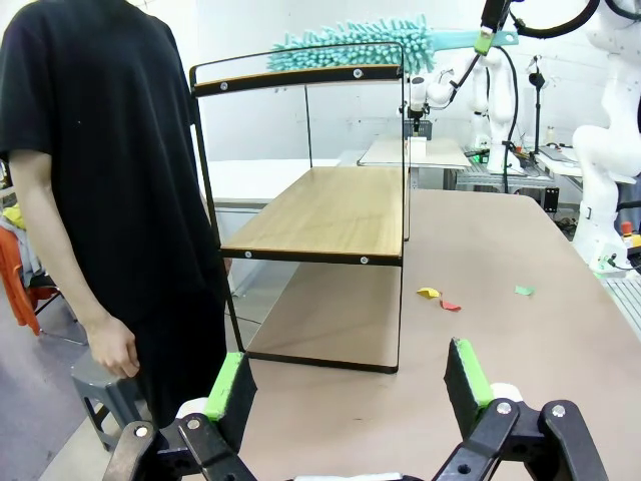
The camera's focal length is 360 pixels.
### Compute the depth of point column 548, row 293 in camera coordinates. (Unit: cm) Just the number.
54.3

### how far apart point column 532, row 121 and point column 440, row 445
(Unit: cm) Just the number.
326.3

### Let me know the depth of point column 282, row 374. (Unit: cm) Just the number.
42.9

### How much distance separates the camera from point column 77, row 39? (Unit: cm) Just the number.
37.8

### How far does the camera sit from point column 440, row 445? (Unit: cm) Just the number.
31.9

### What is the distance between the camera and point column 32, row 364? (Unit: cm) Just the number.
156.6

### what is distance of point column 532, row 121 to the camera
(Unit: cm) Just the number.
271.6

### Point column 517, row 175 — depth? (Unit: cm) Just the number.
190.4

